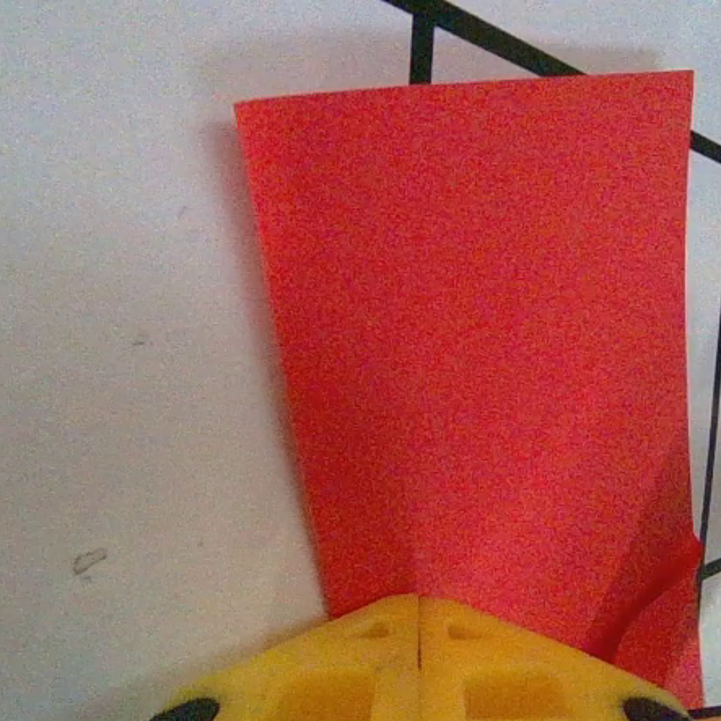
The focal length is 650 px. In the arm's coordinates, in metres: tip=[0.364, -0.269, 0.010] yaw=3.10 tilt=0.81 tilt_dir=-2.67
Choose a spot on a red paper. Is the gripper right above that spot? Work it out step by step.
Red paper: at (480, 310)
Where the gripper would land: (405, 624)
Offset right in the image ≈ 0.012 m
Offset up in the image ≈ 0.047 m
Image right, in the arm's axes = (cos(yaw), sin(yaw)) = (cos(3.10), sin(3.10)) = (-0.999, 0.042)
Image up, in the arm's axes = (-sin(yaw), cos(yaw)) = (-0.042, -0.999)
Move = offset right × image right + offset up × image up = 0.012 × (-0.999, 0.042) + 0.047 × (-0.042, -0.999) = (-0.014, -0.046) m
New position = tip + move = (0.364, -0.269) + (-0.014, -0.046) = (0.350, -0.315) m
Distance to move = √((-0.014)² + (-0.046)²) = 0.048 m
Lined up (within 0.02 m)? 0.048 ≥ 0.02, so no
